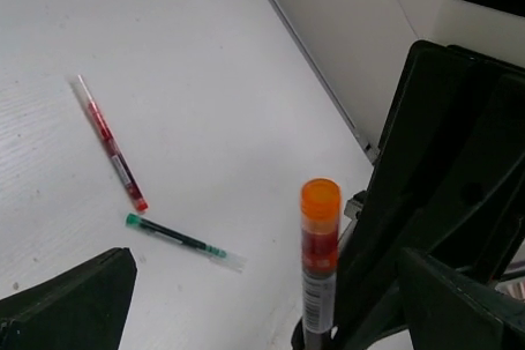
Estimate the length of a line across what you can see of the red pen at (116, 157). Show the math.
True size ≈ 13.8 cm
Opposite edges: (78, 81), (143, 210)
Size in pixels = √((143 - 78)² + (210 - 81)²) = 144 px
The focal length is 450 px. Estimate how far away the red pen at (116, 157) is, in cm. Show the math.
Depth = focal length · true size / size in pixels = 450 · 13.8 / 144 = 43.1 cm
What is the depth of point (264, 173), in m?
0.578
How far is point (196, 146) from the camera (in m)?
0.511
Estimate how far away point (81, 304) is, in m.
0.112
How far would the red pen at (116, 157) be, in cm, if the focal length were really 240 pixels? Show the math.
Depth = focal length · true size / size in pixels = 240 · 13.8 / 144 = 23.0 cm
